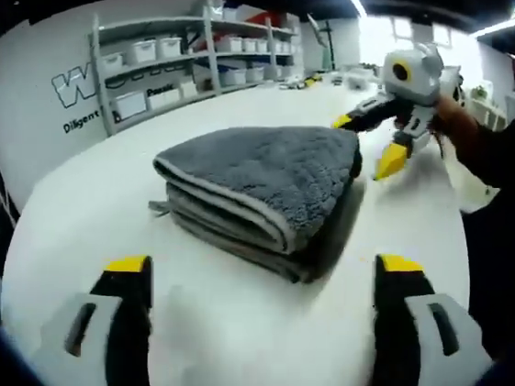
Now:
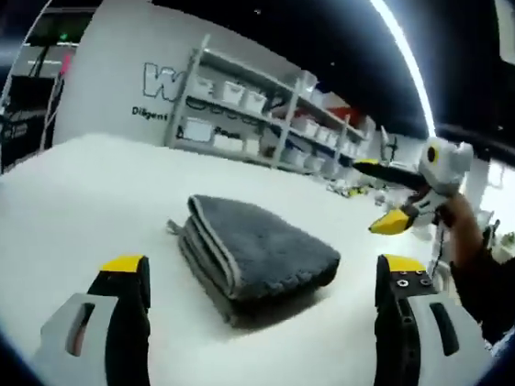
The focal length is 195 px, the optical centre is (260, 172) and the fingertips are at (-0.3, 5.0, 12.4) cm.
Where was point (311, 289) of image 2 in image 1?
[350, 184]
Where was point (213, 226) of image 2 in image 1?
[201, 177]
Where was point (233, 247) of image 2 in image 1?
[240, 185]
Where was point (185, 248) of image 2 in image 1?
[185, 222]
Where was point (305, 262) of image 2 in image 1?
[335, 157]
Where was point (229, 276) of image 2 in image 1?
[267, 225]
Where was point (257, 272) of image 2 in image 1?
[298, 201]
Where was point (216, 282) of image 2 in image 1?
[250, 242]
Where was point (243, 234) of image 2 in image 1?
[239, 164]
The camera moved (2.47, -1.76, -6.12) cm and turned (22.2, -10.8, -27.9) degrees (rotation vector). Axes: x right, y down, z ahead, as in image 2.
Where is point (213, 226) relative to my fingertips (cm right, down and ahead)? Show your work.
Match in image 1: (201, 177)
Lens distortion: too large to triangulate
Depth ≈ 21.1 cm
Right of the camera ≈ -5.3 cm
Down from the camera ≈ 6.2 cm
Offset = (right, down, depth) − fingertips = (-5.3, 6.2, 21.1) − (-0.3, 5.0, 12.4) = (-5.0, 1.2, 8.7) cm
Would closing now pinch that exact spot? no
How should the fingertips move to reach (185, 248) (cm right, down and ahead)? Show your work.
Match in image 1: (185, 222)
Lens distortion: too large to triangulate
Depth ≈ 22.4 cm
Right of the camera ≈ -9.6 cm
Down from the camera ≈ 9.9 cm
Offset = (right, down, depth) − fingertips = (-9.6, 9.9, 22.4) − (-0.3, 5.0, 12.4) = (-9.3, 4.9, 10.0) cm
Would closing now pinch that exact spot? no
